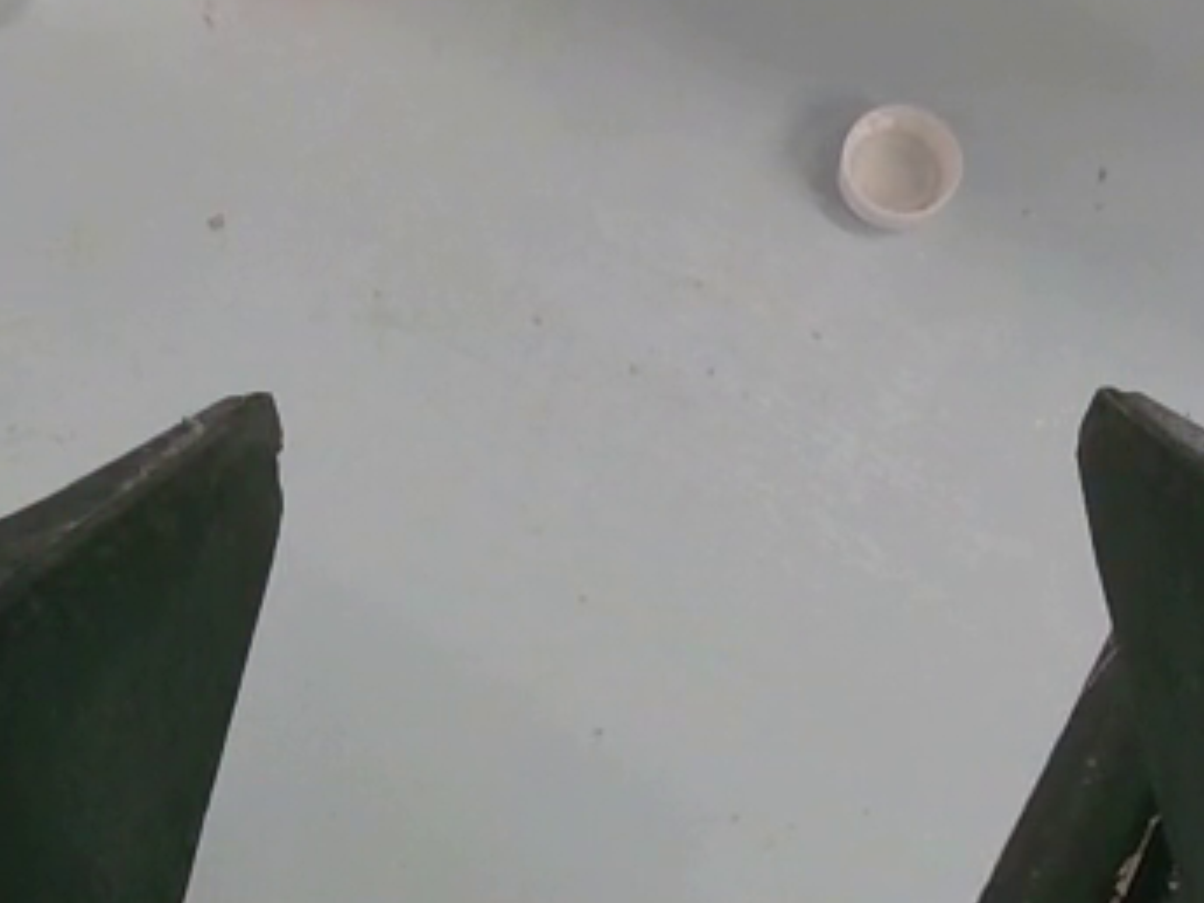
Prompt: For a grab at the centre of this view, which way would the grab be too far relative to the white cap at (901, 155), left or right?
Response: left

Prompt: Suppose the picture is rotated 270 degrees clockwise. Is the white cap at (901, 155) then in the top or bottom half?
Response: top

